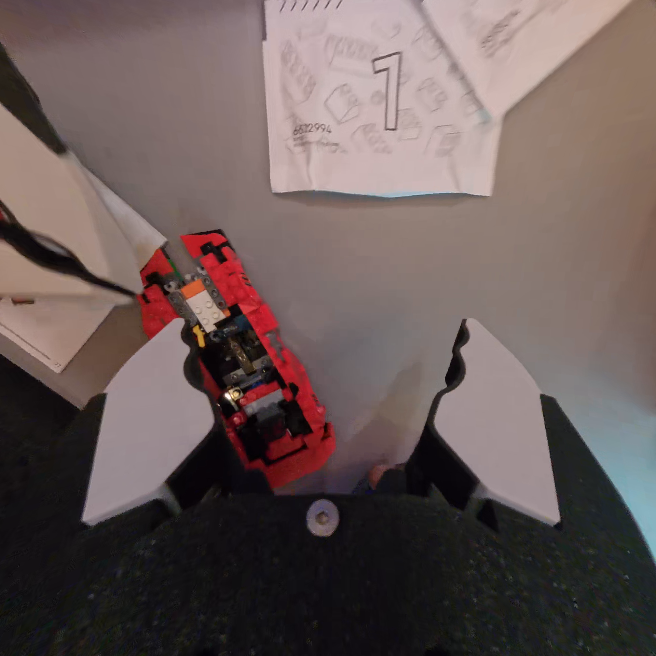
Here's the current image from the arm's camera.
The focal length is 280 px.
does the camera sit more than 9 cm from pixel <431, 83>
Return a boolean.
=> True
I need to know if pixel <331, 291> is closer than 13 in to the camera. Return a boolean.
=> True
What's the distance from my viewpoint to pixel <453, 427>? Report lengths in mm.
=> About 70 mm.
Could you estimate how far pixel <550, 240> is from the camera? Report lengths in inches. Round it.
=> About 7 in.
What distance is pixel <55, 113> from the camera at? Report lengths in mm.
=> About 158 mm.
